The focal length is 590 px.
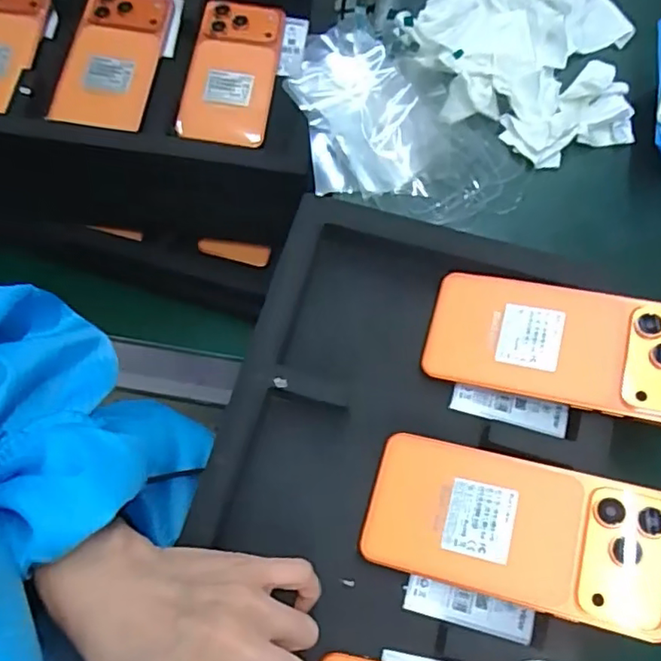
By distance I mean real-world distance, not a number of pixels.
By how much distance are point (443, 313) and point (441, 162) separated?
5.18 inches

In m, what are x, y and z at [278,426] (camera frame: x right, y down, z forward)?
(-0.029, 0.058, 0.347)

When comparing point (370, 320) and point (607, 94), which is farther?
point (607, 94)

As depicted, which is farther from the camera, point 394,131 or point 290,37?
point 290,37

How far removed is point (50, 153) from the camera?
51.6 centimetres

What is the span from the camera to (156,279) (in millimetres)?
620

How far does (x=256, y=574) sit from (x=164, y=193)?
36.4cm

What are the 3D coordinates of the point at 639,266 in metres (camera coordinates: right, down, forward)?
(0.225, -0.045, 0.422)

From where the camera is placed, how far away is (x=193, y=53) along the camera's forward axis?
22.16 inches

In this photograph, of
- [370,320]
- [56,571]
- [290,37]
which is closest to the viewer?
[56,571]

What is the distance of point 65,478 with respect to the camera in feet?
0.92

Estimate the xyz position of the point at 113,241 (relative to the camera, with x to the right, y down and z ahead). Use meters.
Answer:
(-0.213, -0.085, 0.611)

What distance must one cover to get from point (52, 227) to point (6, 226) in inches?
1.63

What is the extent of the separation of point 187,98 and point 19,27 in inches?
6.31

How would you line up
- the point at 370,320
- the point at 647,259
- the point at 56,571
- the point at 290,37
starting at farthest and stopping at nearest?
the point at 290,37
the point at 647,259
the point at 370,320
the point at 56,571

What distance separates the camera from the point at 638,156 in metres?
0.45

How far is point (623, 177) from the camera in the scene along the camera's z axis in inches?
17.54

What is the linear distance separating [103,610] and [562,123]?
1.441ft

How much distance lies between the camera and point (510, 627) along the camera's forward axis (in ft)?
1.02

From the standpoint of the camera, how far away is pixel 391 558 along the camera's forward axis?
0.32 metres

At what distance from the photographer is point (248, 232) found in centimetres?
58.0

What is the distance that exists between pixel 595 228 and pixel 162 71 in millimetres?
409

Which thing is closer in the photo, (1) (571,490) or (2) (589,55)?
(1) (571,490)
